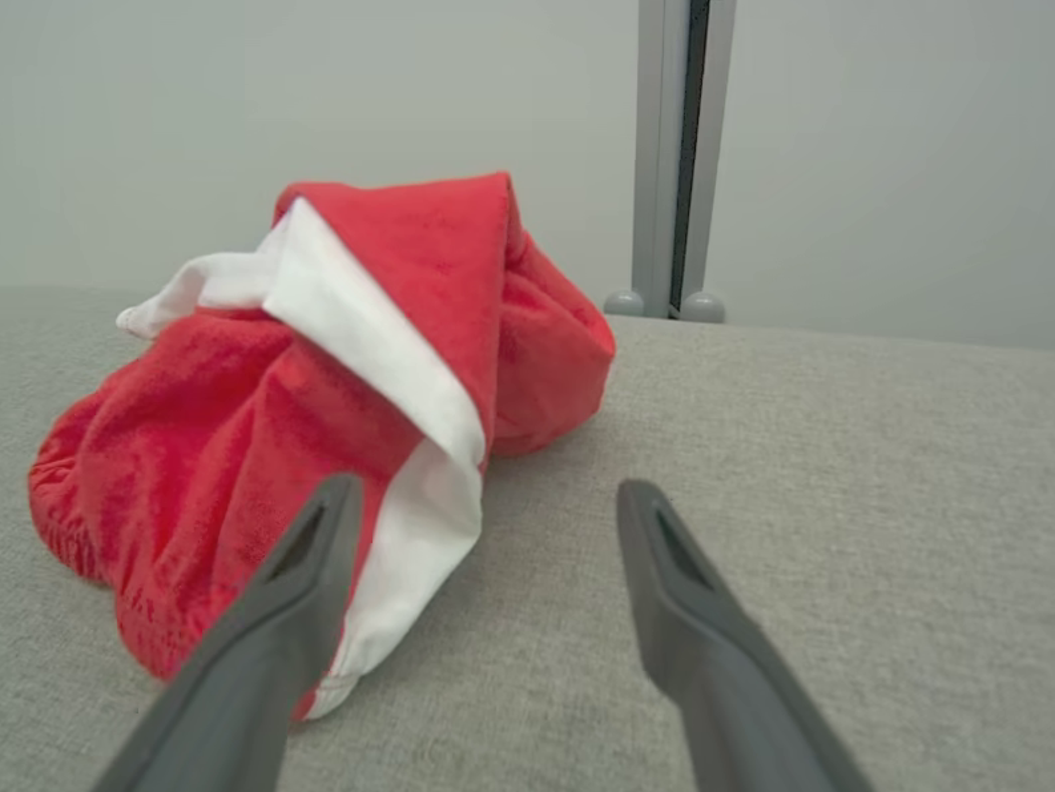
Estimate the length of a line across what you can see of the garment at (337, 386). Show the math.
Actual size ≈ 13.0 cm
Endpoints: (123, 638), (510, 183)
Size in pixels = sqrt((510 - 123)^2 + (638 - 183)^2) = 597 px
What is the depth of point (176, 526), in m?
0.14
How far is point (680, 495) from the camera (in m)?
0.20
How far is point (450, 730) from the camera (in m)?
0.15
